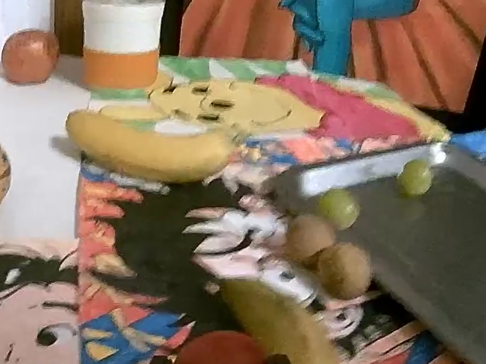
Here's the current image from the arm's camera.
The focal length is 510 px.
### After applying np.flipud to the image, which would appear higher, the small brown nut seen at (x=344, y=269) or the banana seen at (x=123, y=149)?
Options: the banana | the small brown nut
the small brown nut

### For someone facing the camera, would it be right to tell them the cup is on their left compared to the small brown nut seen at (x=344, y=269)?
Options: yes | no
no

### If the photo is revealed on screen with an upward wipe, which of the cup or the banana shows up first?
Options: the cup | the banana
the banana

### Held up at the same distance, which would hide a smaller area of the wall behind it, the cup or the small brown nut seen at (x=344, y=269)?
Options: the small brown nut | the cup
the small brown nut

### If you listed the objects in the order a Hebrew reader scans a line, which comes last, the small brown nut seen at (x=344, y=269) or the cup?
Options: the small brown nut | the cup
the cup

### In top-left-origin pixel coordinates, is the y of the small brown nut seen at (x=344, y=269) minus the y of the cup positive or negative?
Options: negative | positive
positive

